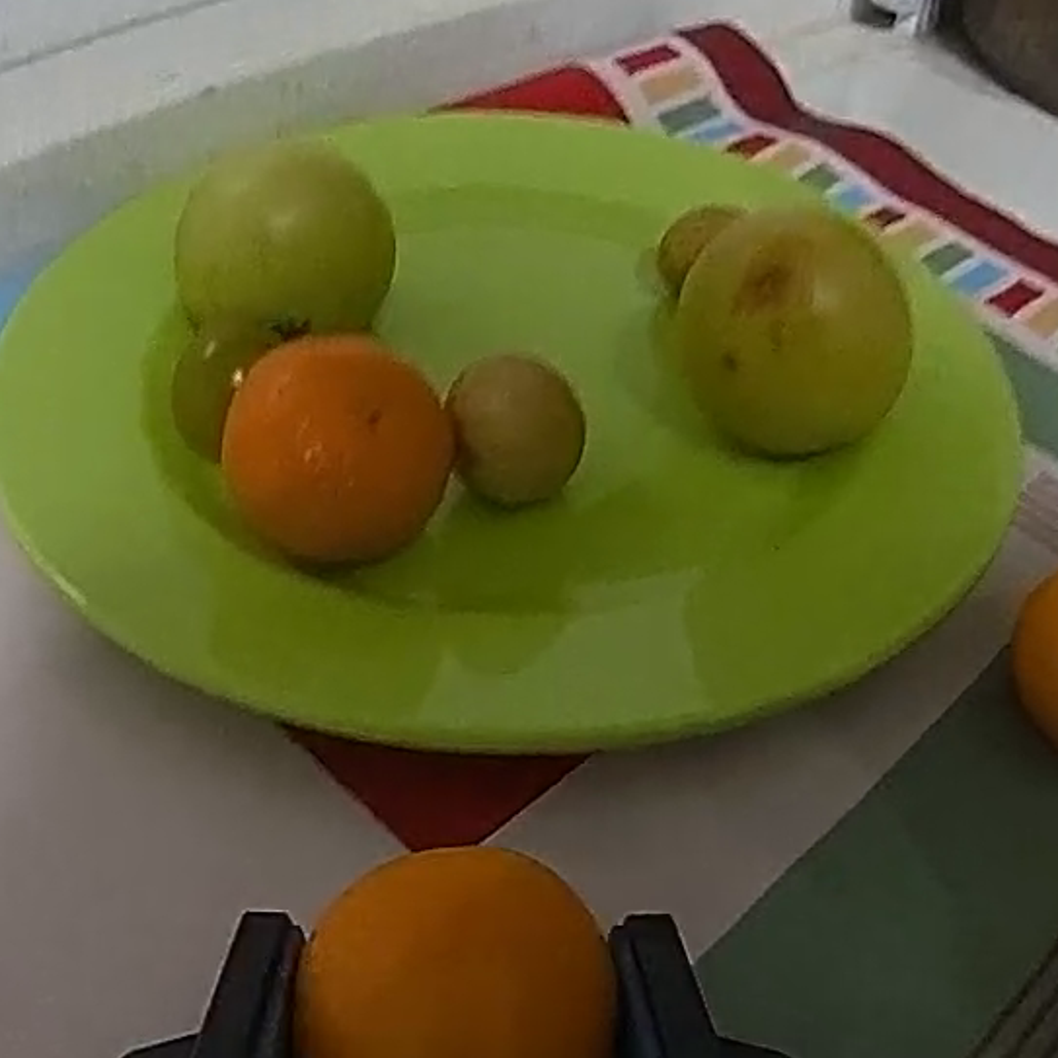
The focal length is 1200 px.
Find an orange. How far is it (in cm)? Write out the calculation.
Position in the image: (451, 986)
Edges: (293, 1031), (612, 1031)
Size in pixels = 612 − 293 = 319 px
Physical size ≈ 2.9 cm
Depth = focal length × physical size / size in pixels = 1200 × 2.9 / 319 = 10.9 cm
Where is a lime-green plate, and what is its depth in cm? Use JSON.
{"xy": [688, 591], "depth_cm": 21.0}
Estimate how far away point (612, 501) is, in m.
0.233
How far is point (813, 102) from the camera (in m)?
0.390
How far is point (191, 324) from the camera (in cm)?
25.8
